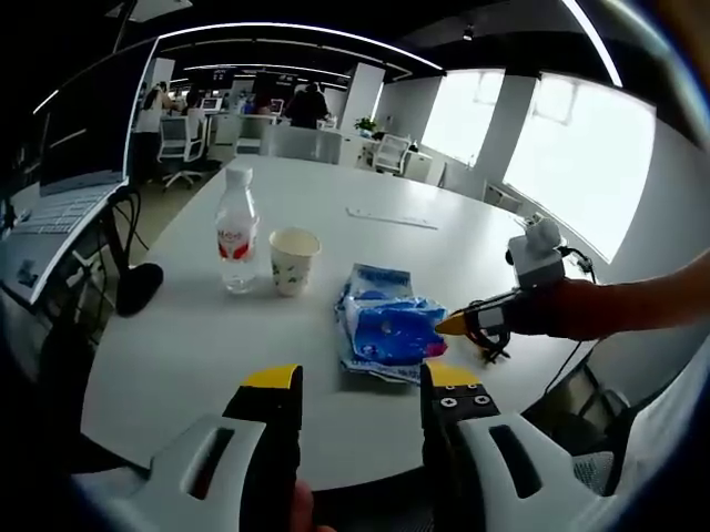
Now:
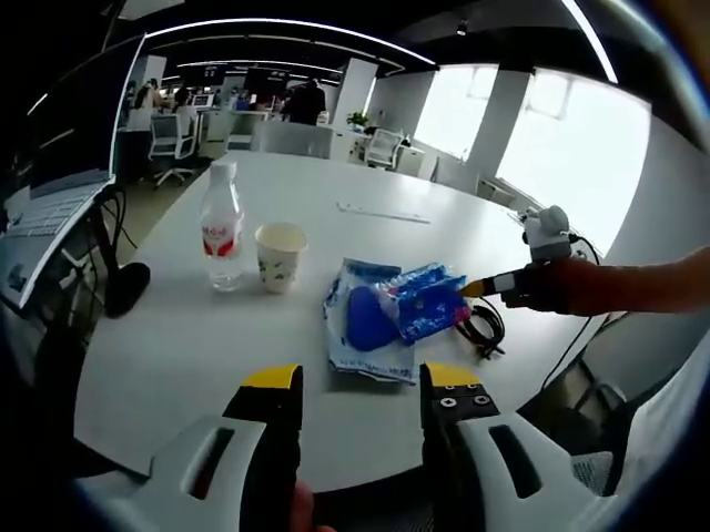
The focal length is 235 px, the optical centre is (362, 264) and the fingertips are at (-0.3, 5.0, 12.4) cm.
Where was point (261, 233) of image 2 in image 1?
[275, 237]
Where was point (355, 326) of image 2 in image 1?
[366, 329]
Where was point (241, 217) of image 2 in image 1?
[256, 222]
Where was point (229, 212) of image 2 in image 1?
[244, 216]
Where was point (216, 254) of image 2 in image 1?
[231, 257]
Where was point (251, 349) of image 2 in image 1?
[263, 350]
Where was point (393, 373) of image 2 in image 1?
[401, 374]
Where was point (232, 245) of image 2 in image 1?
[247, 249]
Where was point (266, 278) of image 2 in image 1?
[280, 281]
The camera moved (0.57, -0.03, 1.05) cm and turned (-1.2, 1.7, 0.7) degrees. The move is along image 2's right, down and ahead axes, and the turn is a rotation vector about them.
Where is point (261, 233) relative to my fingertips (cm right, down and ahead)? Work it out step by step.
In image 1: (275, 237)
Lens distortion: small
Corrected for the turn = (275, 237) rotated by (1.2, -1.7, -0.7) degrees = (266, 233)
Shift in x = 266 − 261 = 5 px, too small to triangulate
Estimated depth ≈ 29.3 cm
Right of the camera ≈ -13.5 cm
Down from the camera ≈ -4.2 cm
From the fingertips = (right, down, depth) − fingertips = (-13.5, -4.2, 29.3) − (-0.3, 5.0, 12.4) = (-13.2, -9.2, 16.9) cm
Between the fingers? no
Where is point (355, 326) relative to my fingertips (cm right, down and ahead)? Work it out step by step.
In image 1: (366, 329)
Lens distortion: small
Corrected for the turn = (366, 329) rotated by (1.2, -1.7, -0.7) degrees = (360, 324)
Shift in x = 360 − 355 = 5 px, too small to triangulate
Estimated depth ≈ 29.6 cm
Right of the camera ≈ -0.9 cm
Down from the camera ≈ 8.0 cm
From the fingertips = (right, down, depth) − fingertips = (-0.9, 8.0, 29.6) − (-0.3, 5.0, 12.4) = (-0.6, 3.0, 17.2) cm
Between the fingers? no
